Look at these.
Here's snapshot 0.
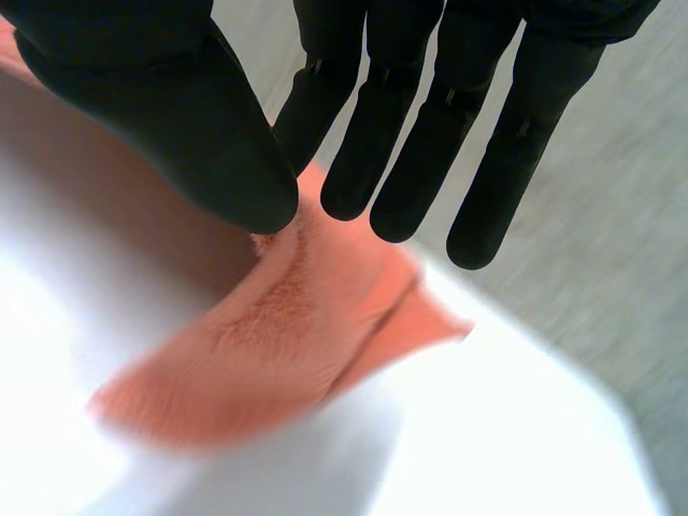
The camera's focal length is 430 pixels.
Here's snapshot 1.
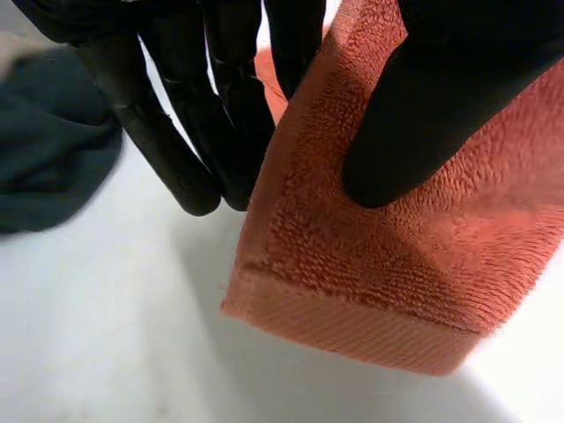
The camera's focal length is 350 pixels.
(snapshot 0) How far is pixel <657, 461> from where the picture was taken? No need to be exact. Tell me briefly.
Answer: Pixel <657, 461> sits about 53 centimetres away.
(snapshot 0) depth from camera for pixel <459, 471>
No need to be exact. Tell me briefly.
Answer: The camera is 29 centimetres from pixel <459, 471>.
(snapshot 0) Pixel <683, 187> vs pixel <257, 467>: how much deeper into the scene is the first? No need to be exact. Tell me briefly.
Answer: My estimate is 23 centimetres.
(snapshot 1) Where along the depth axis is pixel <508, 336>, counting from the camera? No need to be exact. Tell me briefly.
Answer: Its depth is about 13 centimetres.
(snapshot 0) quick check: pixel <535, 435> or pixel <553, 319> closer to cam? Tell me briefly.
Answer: The closer one is pixel <535, 435>.
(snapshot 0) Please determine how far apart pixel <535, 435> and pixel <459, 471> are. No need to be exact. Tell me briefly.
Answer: Somewhere around 13 centimetres.
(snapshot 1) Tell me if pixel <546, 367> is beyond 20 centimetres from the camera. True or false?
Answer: False
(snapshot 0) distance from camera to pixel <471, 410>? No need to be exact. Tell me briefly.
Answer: 35 centimetres from the camera.
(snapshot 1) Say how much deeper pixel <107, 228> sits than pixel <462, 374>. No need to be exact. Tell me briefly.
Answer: About 11 centimetres further away.
